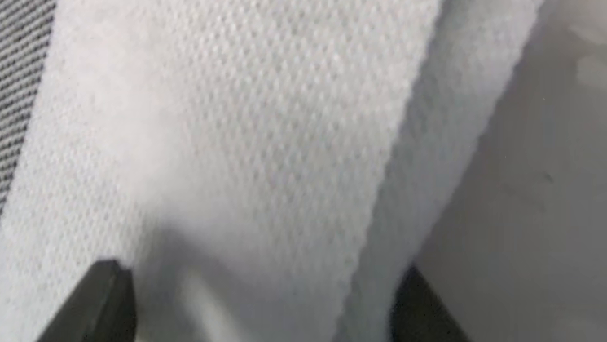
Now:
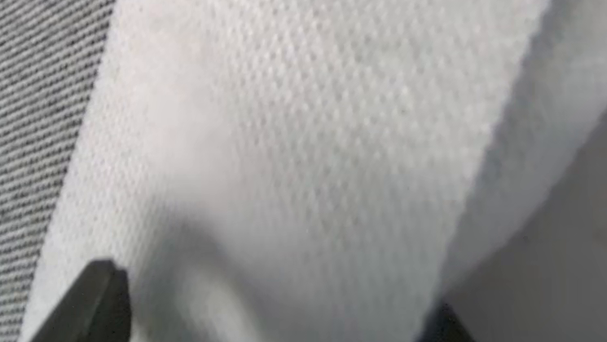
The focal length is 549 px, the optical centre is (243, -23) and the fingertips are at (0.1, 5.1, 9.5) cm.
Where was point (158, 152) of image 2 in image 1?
[107, 137]
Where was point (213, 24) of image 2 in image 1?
[159, 11]
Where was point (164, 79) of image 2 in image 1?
[111, 67]
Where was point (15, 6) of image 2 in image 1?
out of view
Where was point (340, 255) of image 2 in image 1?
[286, 208]
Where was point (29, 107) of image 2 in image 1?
out of view
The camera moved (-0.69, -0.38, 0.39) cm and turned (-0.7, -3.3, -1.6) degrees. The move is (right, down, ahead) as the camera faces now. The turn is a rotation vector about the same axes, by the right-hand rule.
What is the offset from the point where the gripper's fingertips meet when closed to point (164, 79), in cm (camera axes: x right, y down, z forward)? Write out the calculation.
In image 1: (111, 67)
Lens distortion: small
Corrected for the turn = (111, 67) rotated by (0.7, 3.3, 1.6) degrees = (142, 56)
Disparity in y = 56 - 79 = -23 px
Pixels from centre = 56 - (-23) = 79 px
Depth = (focal length × move down - pixels from centre × move ahead) / disparity = (549 × (-0.38) - 79 × 0.39) / (-23) = (-208.62 - 30.81) / (-23) = -239.43 / (-23) = 10.4 cm
Right of the camera = (x - centre x) × depth / focal length = (164 - 243) × 10.4 / 549 = -1.5 cm
Down from the camera = (y - centre y) × depth / focal length = (79 - (-23)) × 10.4 / 549 = 1.9 cm
From the fingertips = (right, down, depth) - fingertips = (-1.5, 1.9, 10.4) - (0.1, 5.1, 9.5) = (-1.6, -3.2, 0.9) cm
If I closed now, would that point be between the fingertips? no
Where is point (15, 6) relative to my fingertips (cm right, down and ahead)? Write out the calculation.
In image 1: out of view, so can't triangulate
Estimated depth ≈ 12.9 cm
Right of the camera = (x - centre x) × depth / focal length = (15 - 243) × 12.9 / 549 = -5.4 cm
Down from the camera = (y - centre y) × depth / focal length = (6 - (-23)) × 12.9 / 549 = 0.7 cm
From the fingertips = (right, down, depth) - fingertips = (-5.4, 0.7, 12.9) - (0.1, 5.1, 9.5) = (-5.5, -4.4, 3.4) cm
If I closed now, would that point be between the fingertips? no
